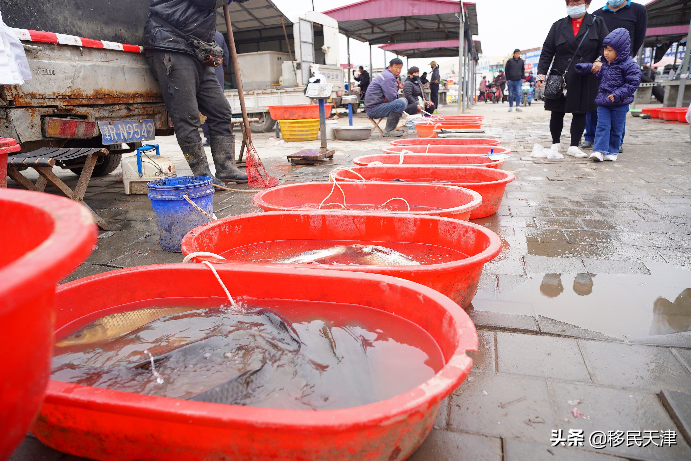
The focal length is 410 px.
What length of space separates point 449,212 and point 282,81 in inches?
462

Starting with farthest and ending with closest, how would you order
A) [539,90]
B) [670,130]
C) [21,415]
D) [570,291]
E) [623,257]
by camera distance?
[539,90], [670,130], [623,257], [570,291], [21,415]

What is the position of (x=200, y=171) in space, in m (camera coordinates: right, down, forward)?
(-1.60, -0.66, 4.55)

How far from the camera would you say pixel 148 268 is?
1919 mm

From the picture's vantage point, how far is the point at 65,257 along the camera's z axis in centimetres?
61

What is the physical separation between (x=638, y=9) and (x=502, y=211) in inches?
177

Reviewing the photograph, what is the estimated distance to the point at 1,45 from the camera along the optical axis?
113 inches

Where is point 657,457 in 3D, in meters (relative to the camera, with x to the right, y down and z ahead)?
(0.91, 0.67, 1.21)

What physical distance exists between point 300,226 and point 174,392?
1597 millimetres

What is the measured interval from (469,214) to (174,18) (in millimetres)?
3386

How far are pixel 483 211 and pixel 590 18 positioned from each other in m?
3.89

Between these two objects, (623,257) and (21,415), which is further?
(623,257)

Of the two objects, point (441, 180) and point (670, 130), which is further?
point (670, 130)

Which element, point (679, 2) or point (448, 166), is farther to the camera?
point (679, 2)

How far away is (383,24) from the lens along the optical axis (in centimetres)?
1627

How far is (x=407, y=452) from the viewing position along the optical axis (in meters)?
1.18

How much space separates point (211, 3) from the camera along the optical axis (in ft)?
13.3

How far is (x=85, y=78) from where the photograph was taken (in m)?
3.79

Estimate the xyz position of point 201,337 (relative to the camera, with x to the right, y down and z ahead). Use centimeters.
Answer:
(-57, 42, 164)

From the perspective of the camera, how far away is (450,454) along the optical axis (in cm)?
125

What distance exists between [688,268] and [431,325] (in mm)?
1960

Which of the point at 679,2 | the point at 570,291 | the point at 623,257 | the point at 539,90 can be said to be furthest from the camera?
the point at 539,90

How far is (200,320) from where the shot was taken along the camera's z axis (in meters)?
1.77
